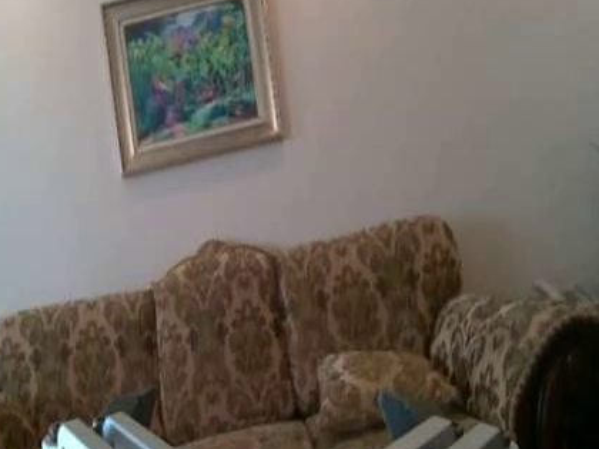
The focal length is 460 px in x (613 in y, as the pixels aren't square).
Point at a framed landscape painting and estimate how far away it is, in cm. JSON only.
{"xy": [188, 44], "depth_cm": 224.0}
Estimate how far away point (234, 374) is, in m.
1.852
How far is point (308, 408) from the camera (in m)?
1.798
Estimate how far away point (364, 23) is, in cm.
222.0
